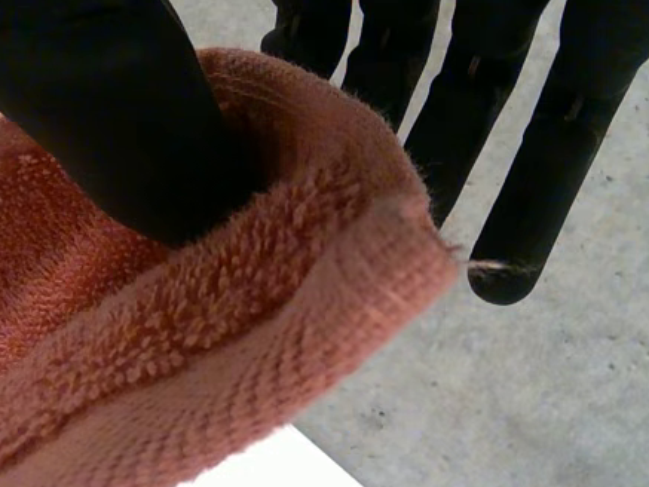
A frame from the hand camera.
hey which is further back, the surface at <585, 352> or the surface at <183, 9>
Of the surface at <585, 352> and the surface at <183, 9>, the camera is farther from the surface at <183, 9>.
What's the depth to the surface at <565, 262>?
Seen from the camera, the surface at <565, 262> lies at a depth of 568mm.
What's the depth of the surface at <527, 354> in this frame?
In camera coordinates, the surface at <527, 354> has a depth of 576mm.
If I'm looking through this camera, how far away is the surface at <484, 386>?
In camera coordinates, the surface at <484, 386> has a depth of 589mm.
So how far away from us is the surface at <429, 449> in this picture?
Relative to the camera, the surface at <429, 449> sits at a depth of 606mm.
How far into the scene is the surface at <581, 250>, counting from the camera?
In camera coordinates, the surface at <581, 250> has a depth of 564mm.
